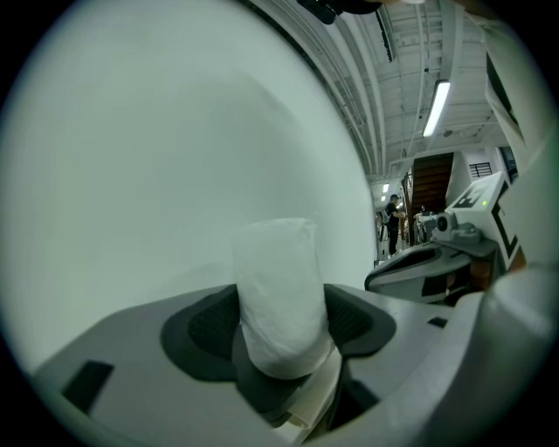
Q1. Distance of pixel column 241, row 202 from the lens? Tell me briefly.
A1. 15.7 cm, roughly.

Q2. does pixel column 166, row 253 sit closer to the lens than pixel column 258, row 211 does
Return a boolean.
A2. True

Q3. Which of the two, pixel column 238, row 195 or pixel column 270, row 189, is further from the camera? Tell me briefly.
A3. pixel column 270, row 189

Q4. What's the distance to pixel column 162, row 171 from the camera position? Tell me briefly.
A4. It's roughly 9.1 cm from the lens.

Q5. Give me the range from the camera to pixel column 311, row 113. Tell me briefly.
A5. I'd say 44.8 cm.

